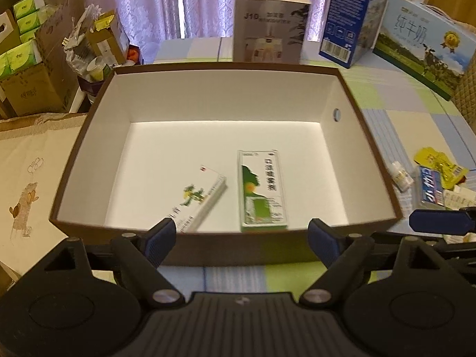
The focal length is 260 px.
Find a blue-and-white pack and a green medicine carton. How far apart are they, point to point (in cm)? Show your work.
Blue-and-white pack: pixel (431, 188), depth ≈ 31.8 cm
Green medicine carton: pixel (261, 189), depth ≈ 30.3 cm
Difference across the image ≈ 26.7 cm
Depth difference = 31.8 - 30.3 = 1.5 cm
Total distance = √(difference across the image² + depth difference²) = √(26.7² + 1.5²) = 26.7 cm
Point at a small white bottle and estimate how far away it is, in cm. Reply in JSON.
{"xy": [401, 177], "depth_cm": 33.8}
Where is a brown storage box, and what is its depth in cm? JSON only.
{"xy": [353, 102], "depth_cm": 29.5}
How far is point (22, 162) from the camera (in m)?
0.641
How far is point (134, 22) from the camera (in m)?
1.233
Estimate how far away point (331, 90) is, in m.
0.359
